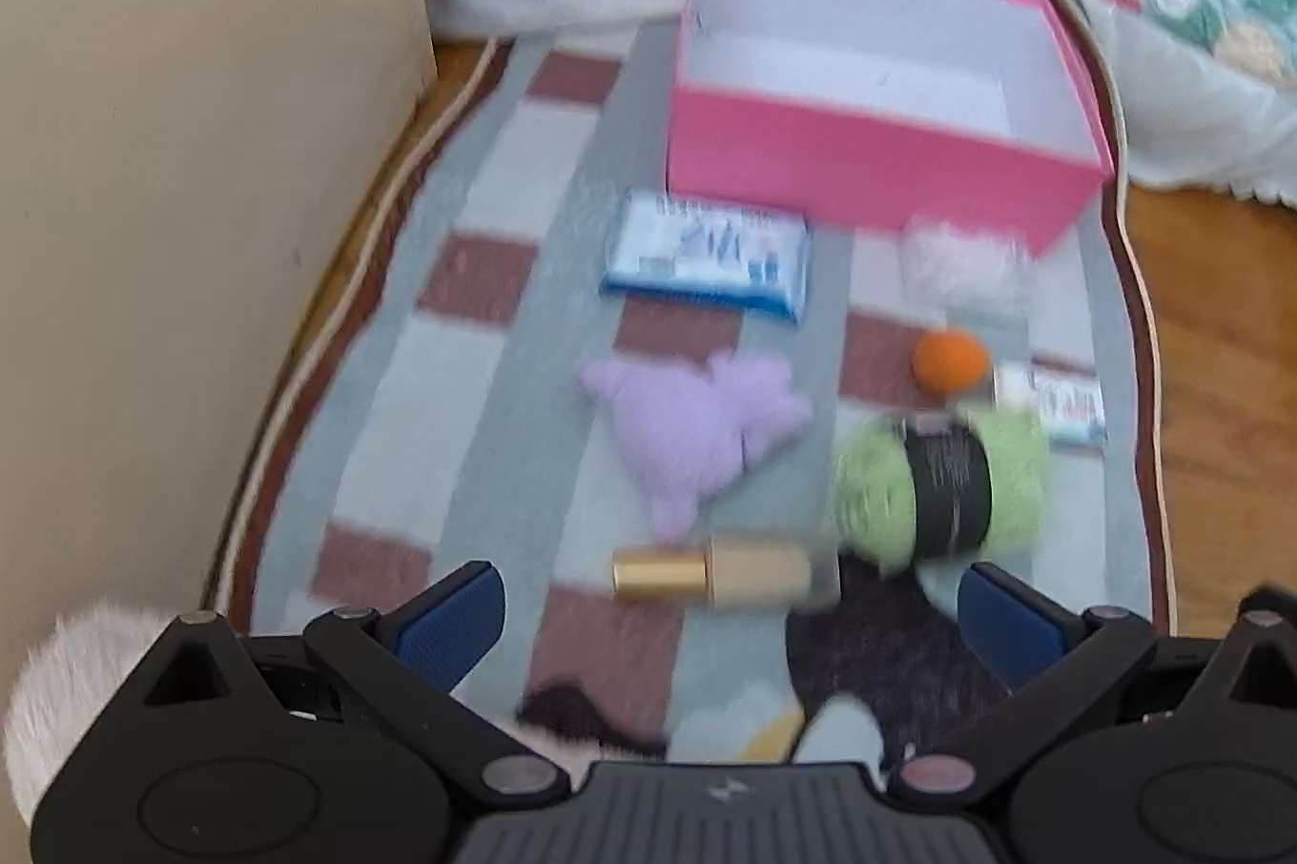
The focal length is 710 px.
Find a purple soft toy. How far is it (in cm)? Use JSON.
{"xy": [689, 425], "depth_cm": 35.7}
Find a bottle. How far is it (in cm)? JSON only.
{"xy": [718, 575], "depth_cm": 32.9}
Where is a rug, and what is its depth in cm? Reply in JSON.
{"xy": [489, 349], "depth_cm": 40.1}
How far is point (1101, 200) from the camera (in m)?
0.53
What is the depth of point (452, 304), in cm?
41.1
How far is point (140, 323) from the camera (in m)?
0.24
